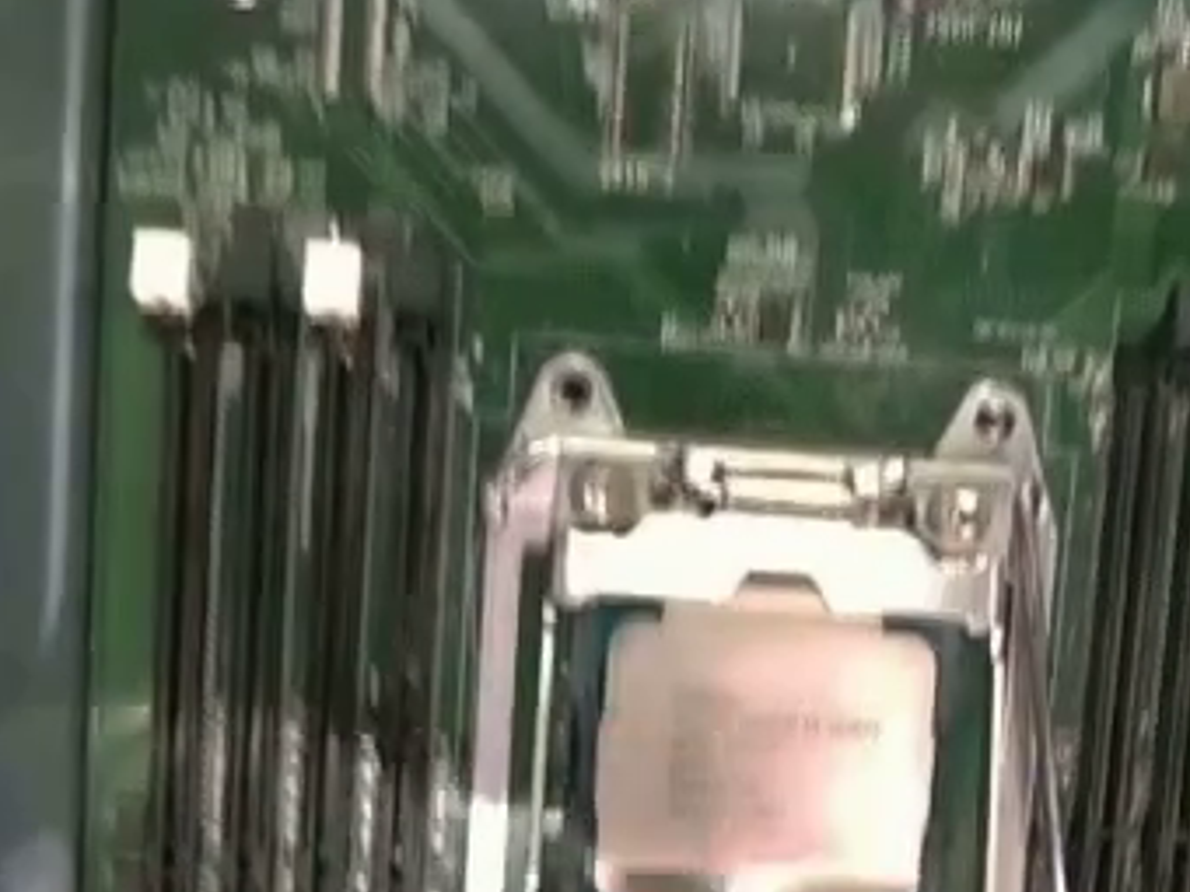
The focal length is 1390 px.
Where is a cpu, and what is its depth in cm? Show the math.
Position in the image: (764, 760)
Edge pixels: (595, 753), (934, 774)
Size in the image = √((934 − 595)² + (774 − 753)²) = 340 px
Physical size ≈ 4.5 cm
Depth = focal length × physical size / size in the image = 1390 × 4.5 / 340 = 18.4 cm
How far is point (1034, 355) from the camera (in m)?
0.186
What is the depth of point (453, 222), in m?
0.184
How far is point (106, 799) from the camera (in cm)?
18.9
